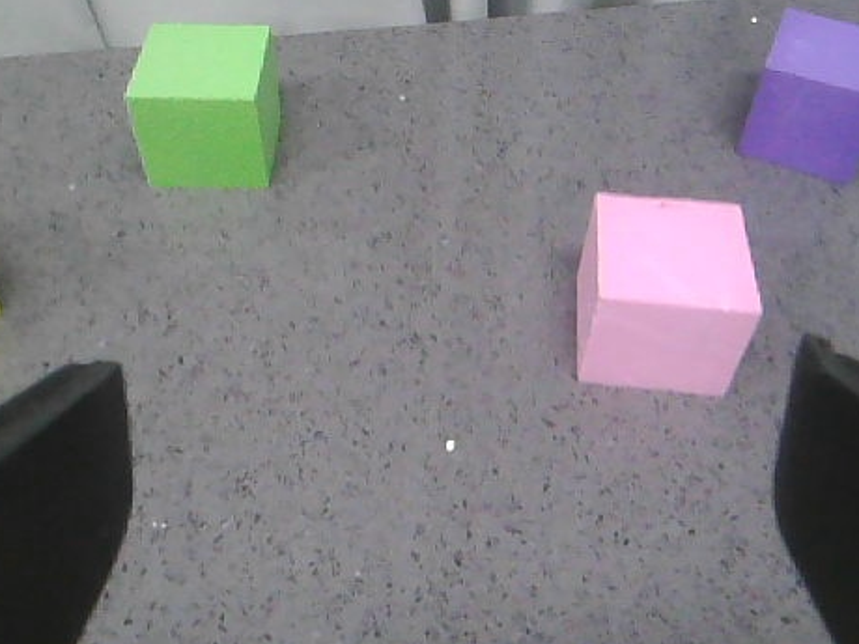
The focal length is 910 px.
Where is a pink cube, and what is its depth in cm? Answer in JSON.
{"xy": [669, 307], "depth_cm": 35.0}
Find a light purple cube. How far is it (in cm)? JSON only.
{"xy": [815, 116], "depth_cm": 46.6}
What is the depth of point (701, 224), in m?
0.379
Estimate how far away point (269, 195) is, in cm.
46.7
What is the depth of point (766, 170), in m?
0.492
